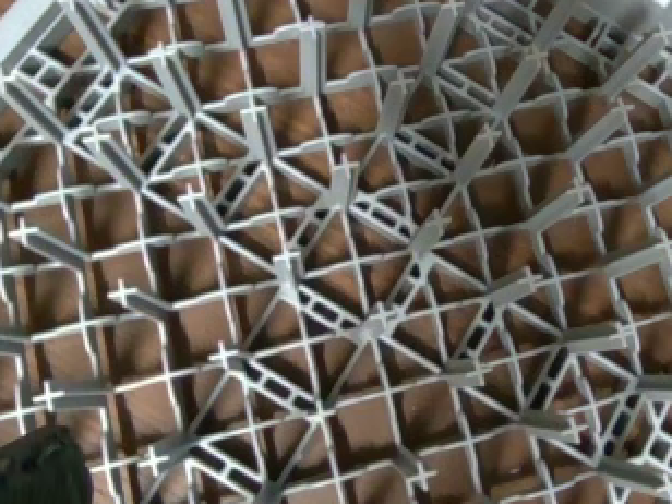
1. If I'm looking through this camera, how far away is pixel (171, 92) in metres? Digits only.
0.436
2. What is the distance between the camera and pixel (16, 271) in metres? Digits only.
0.425
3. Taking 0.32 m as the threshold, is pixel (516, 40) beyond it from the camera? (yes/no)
yes
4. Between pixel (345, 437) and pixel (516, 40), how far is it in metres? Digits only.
0.275
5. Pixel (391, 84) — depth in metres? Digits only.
0.426
